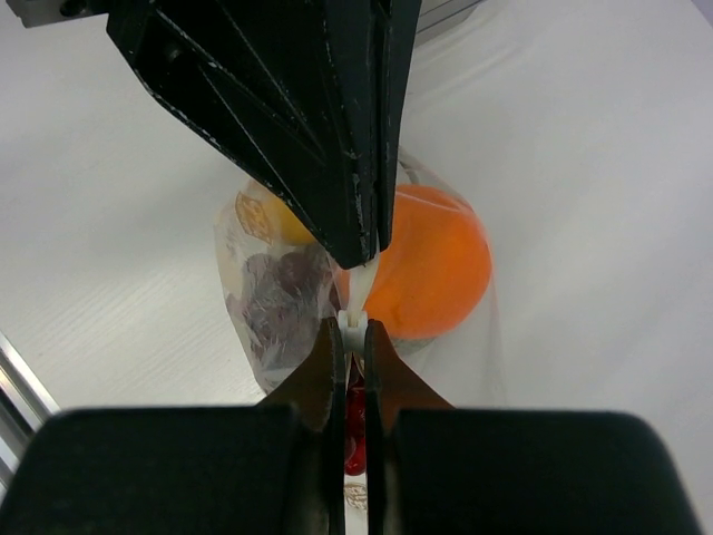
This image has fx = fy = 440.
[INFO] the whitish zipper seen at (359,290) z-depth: 140 mm.
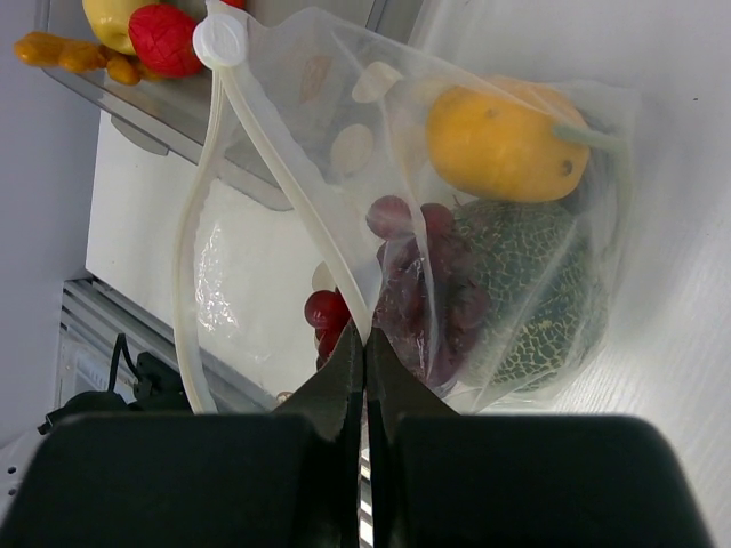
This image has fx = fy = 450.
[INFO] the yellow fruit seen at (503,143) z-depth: 223 mm.
